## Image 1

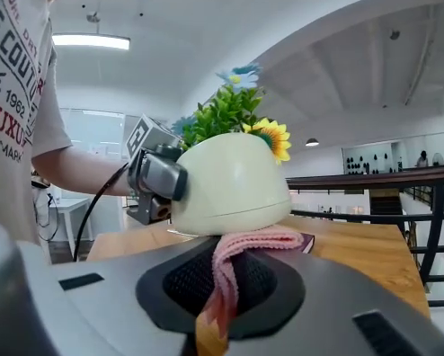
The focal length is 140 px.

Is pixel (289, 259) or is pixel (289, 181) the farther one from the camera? Pixel (289, 181), it's more distant.
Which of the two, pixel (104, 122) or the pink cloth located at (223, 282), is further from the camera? Pixel (104, 122), I'd say.
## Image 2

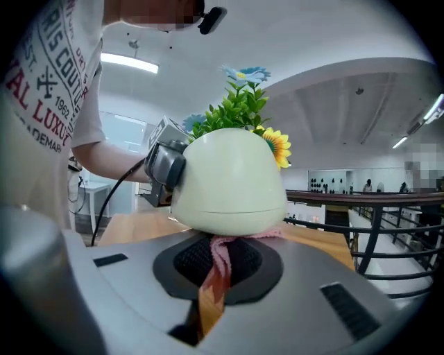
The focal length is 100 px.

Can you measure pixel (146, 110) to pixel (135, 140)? Best guess: 0.80 m.
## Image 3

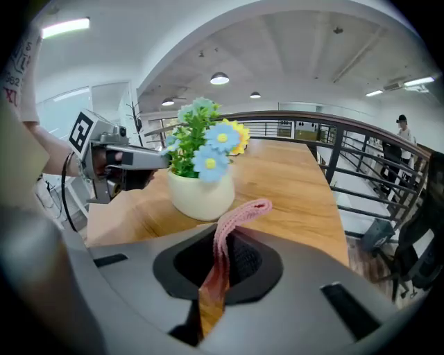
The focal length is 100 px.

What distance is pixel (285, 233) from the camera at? The depth is 0.13 m.
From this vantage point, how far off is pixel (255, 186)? Roughly 0.25 m from the viewpoint.
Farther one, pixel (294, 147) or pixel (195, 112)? The more distant is pixel (294, 147).
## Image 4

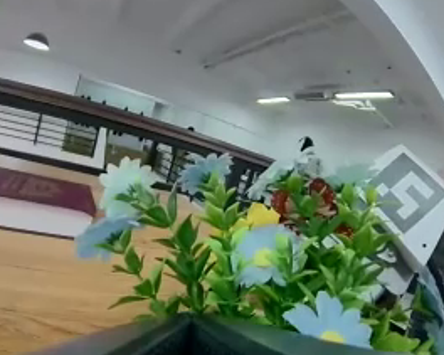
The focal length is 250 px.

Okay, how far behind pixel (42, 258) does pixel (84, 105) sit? Looks like 0.53 m.
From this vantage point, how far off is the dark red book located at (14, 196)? Approximately 0.27 m.
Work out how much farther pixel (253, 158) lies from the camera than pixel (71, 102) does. by 0.40 m
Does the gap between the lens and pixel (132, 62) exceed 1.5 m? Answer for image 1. yes
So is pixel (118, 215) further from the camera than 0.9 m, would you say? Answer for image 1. yes
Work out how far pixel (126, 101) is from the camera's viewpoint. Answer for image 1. Its depth is about 2.17 m.
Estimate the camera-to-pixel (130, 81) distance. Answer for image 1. I'd say 2.14 m.
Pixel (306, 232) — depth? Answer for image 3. Pixel (306, 232) sits about 0.13 m away.
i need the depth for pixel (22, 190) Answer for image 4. It's 0.29 m away.
